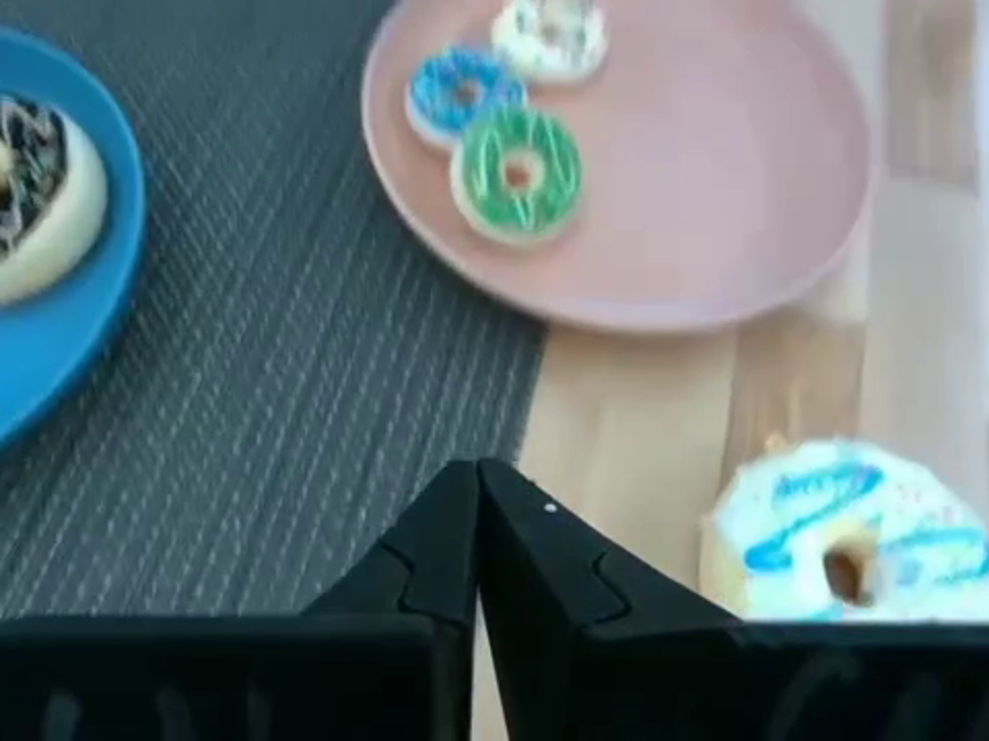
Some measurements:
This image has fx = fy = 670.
- In the camera's view, should the gripper head right or left to get from the white donut seen at (833, 507) to the blue-iced sprinkled donut seen at (462, 83)?
= left
- If I want to set a napkin beside the white donut seen at (833, 507) on the side away from the green donut seen at (518, 165), which side of the white donut seen at (833, 507) is that in the image, left or right?
= right
- If you cropped rows off the top of the photo one at a time, which of the white donut seen at (833, 507) or the green donut seen at (518, 165) would disappear first?
= the green donut
